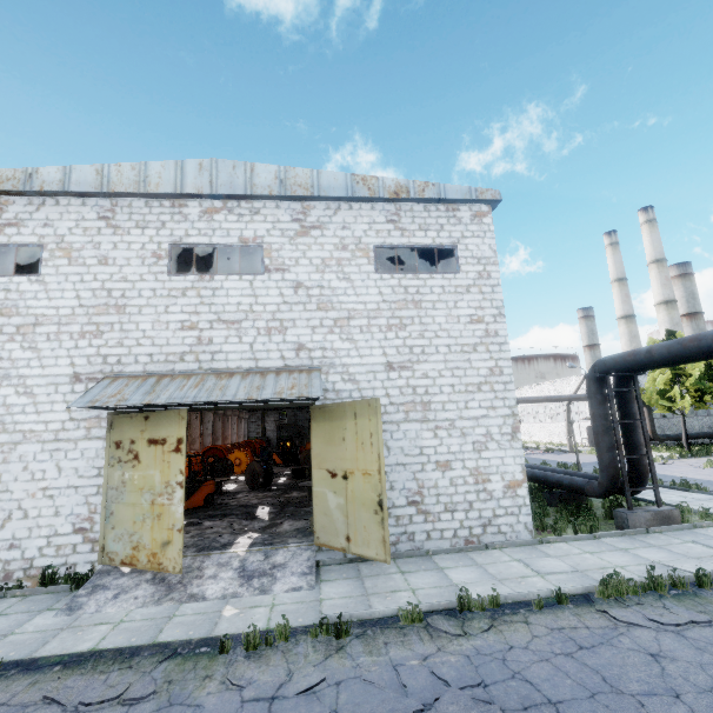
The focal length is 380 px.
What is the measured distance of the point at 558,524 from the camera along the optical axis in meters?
11.8

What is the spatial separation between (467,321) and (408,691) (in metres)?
9.63

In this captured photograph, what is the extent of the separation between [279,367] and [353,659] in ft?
24.2

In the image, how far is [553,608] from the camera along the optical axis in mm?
7089

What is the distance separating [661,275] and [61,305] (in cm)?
6741

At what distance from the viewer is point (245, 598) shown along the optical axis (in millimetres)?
8332

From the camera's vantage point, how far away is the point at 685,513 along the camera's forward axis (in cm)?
1240

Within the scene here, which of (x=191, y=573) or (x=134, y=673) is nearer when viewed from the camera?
(x=134, y=673)

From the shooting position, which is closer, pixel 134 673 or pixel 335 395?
pixel 134 673

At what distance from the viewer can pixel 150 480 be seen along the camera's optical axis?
9.64 m

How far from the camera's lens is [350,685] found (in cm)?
532

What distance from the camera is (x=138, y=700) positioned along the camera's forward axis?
5249 millimetres

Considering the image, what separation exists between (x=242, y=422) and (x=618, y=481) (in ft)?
177

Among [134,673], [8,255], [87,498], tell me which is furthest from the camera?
[8,255]

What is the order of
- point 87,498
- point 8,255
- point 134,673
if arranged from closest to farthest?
point 134,673 → point 87,498 → point 8,255

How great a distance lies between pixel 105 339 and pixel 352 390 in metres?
7.34

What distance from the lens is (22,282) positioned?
11.0 m

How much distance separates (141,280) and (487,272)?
36.1 feet

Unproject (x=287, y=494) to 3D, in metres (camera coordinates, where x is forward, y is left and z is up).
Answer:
(19.06, 3.48, -6.98)

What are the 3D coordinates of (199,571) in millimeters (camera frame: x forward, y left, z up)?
(9450, 3930, -5367)

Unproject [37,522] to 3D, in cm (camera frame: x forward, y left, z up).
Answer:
(992, 836, -435)

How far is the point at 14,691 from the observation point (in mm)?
5633

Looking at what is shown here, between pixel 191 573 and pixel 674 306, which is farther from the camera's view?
pixel 674 306
